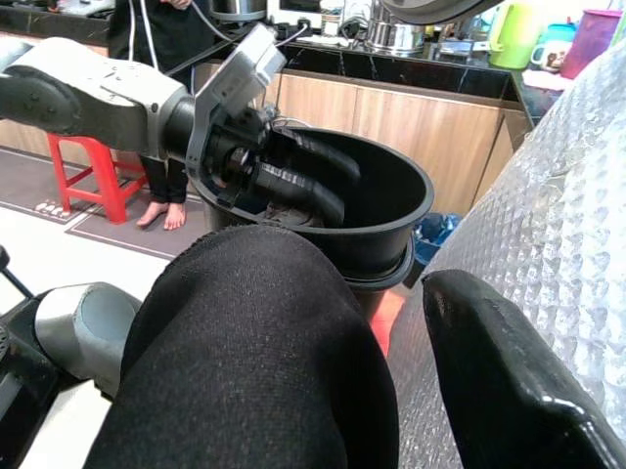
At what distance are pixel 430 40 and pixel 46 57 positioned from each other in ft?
4.345

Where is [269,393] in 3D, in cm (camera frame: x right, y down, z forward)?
(-0.9, 3.2, 8.2)

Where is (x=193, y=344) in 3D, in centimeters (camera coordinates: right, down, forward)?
(-2.7, 2.4, 8.8)

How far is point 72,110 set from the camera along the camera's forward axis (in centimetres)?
27.0

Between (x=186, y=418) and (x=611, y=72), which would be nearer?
(x=186, y=418)

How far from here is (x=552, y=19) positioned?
1.183 m

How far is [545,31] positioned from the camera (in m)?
1.171

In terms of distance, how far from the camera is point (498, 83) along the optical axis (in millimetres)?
1157

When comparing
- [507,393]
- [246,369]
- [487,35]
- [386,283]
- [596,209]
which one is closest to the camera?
[507,393]

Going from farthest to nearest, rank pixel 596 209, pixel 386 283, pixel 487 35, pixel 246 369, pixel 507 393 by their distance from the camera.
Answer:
pixel 487 35 → pixel 386 283 → pixel 596 209 → pixel 246 369 → pixel 507 393

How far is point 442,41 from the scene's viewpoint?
1.279 metres

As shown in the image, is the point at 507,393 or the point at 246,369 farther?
the point at 246,369

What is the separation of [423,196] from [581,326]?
345 millimetres

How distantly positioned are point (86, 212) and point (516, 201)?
5.546 feet

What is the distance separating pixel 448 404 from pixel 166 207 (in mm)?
1646

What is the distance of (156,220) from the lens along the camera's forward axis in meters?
1.556

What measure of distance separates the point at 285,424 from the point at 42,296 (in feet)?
1.233

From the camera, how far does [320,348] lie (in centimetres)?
9.9

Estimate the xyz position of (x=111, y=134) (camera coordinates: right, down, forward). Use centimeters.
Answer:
(-14.6, -7.6, 28.5)

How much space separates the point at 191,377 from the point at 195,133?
0.748ft

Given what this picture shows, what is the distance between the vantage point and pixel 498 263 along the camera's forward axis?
0.697 ft

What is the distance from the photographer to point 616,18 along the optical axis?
1015 mm

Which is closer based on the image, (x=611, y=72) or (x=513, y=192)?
(x=611, y=72)
